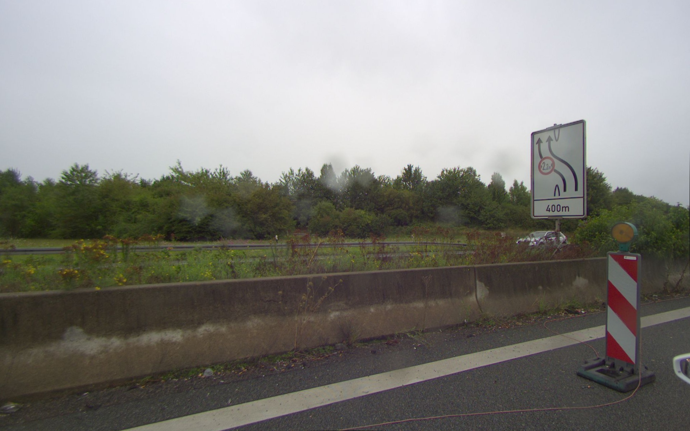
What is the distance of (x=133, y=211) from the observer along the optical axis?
112 feet

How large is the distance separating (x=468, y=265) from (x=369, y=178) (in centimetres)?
6023

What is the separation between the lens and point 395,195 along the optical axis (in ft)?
206

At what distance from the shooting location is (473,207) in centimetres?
6228

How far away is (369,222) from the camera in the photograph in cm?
4183

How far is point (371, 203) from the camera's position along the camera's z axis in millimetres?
62514

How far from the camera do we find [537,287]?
601 cm

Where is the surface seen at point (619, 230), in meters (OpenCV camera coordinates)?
(5.96, 0.25, 7.76)

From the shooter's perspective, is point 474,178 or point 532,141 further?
point 474,178

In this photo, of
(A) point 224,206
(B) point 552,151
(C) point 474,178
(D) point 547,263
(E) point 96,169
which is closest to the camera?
(D) point 547,263

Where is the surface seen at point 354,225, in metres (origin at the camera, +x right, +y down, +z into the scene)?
(0.79, 0.79, 40.50)

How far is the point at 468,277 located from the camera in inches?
210

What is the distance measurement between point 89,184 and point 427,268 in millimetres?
42323

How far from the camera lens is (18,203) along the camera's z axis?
122 ft

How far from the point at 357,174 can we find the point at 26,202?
45.2 metres

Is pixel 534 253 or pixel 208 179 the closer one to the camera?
pixel 534 253

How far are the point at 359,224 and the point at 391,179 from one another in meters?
31.1

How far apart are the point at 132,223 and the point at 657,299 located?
36380 millimetres

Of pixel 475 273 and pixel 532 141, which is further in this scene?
pixel 532 141

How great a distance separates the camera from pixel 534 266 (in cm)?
607

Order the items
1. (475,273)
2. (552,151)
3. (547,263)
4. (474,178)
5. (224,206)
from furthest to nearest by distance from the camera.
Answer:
(474,178), (224,206), (552,151), (547,263), (475,273)

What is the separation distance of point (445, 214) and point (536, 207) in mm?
55765

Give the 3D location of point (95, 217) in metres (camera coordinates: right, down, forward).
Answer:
(-26.08, -0.11, 36.60)
